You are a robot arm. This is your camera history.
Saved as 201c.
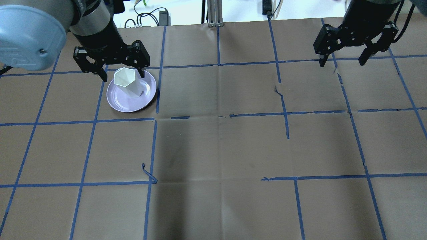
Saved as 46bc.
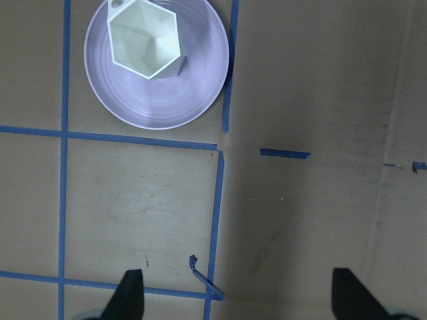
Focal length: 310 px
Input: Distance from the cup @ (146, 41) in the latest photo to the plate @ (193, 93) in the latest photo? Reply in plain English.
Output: About 9.7cm apart.
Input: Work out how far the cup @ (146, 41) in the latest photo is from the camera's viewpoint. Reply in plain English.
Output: Estimated at 43.0cm.
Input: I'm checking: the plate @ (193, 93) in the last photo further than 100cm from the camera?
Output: No.
